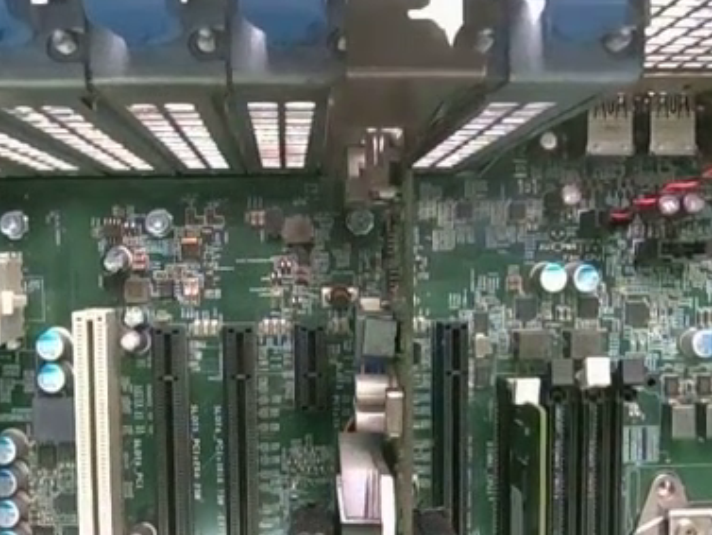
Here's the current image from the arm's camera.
Who's closer to the camera, the gpu near column 367, row 530 or pixel column 544, row 301?
gpu near column 367, row 530

Which is nearer in depth, pixel column 633, row 27 or pixel column 673, row 326?
pixel column 633, row 27

What's the distance from my viewpoint to pixel column 204, row 23 in cm? Digits only.
10.7

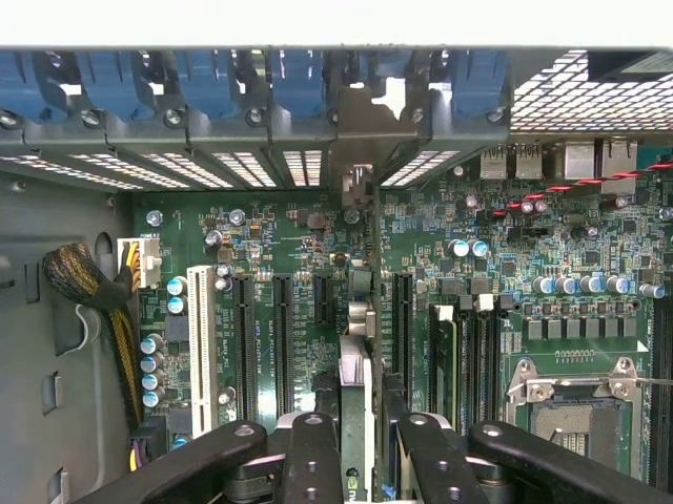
Who's closer to the camera, the empty processor socket near column 574, row 394 or pixel column 135, row 145?
pixel column 135, row 145

Which is nearer in depth, pixel column 614, row 108 or pixel column 219, row 353?
pixel column 614, row 108

What's the distance from my viewpoint to the motherboard near column 263, row 240 in cm? Digits only.
21.2

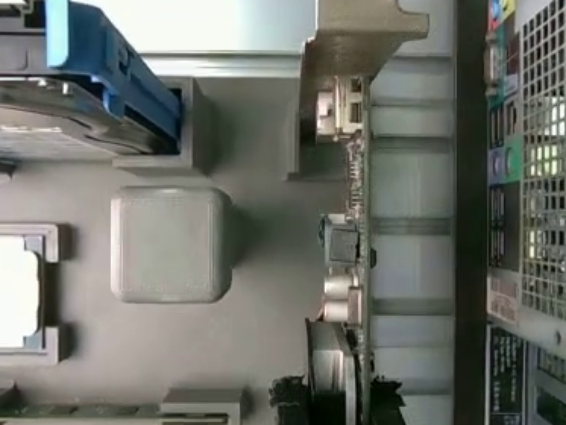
Who's closer to the camera, pixel column 380, row 337 or the long silver metal end bracket near column 355, row 22?
long silver metal end bracket near column 355, row 22

What's the distance from my viewpoint to pixel column 436, row 362 in cm? Digits only.
28.8

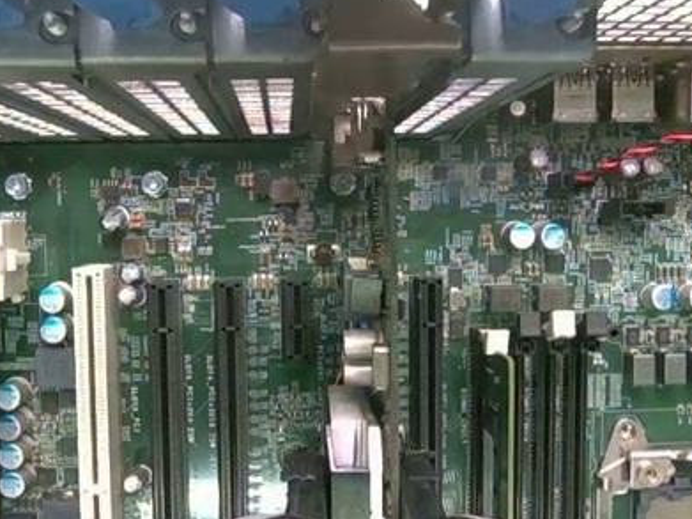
Who's closer to the camera, pixel column 73, row 112 or the green motherboard near column 678, row 225?
pixel column 73, row 112

What's the distance from my viewpoint to the gpu near column 353, row 509 in cm? Digits only.
13.4

